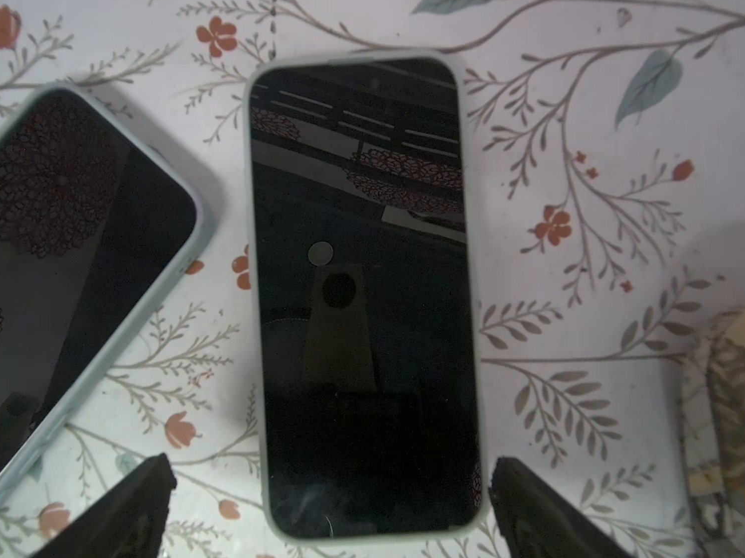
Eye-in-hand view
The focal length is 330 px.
What's the left/right, up/down, in/out move that gets the jaws onto the phone at column 362, row 281?
Answer:
Right 9 millimetres, up 38 millimetres and forward 44 millimetres
